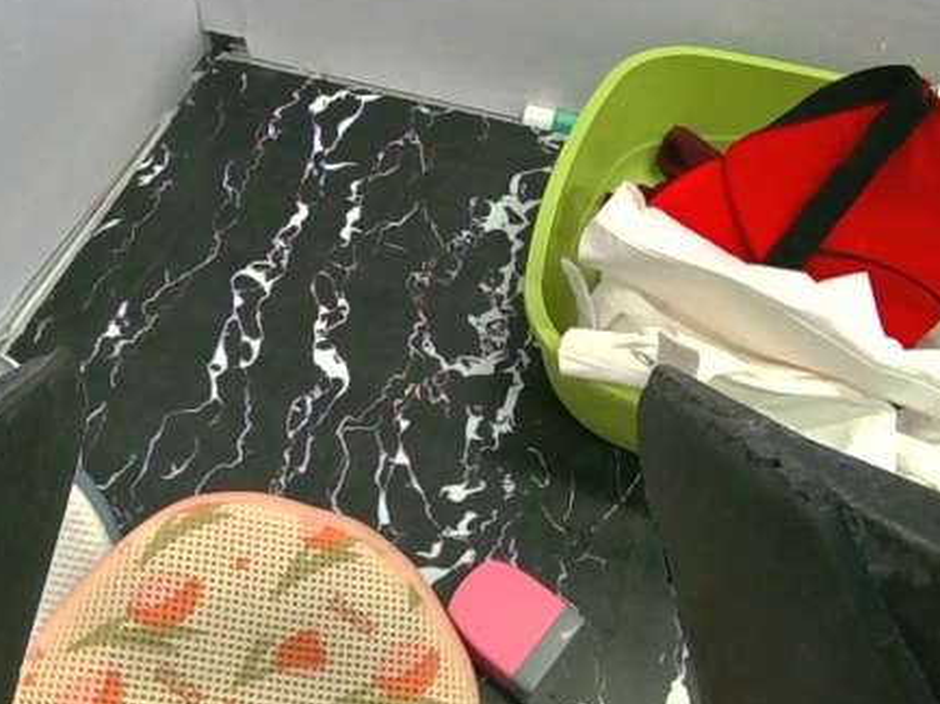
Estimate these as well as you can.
From the look of it, the small pink block is 40.8 centimetres from the camera.
The breadth of the small pink block is about 5.2 centimetres.
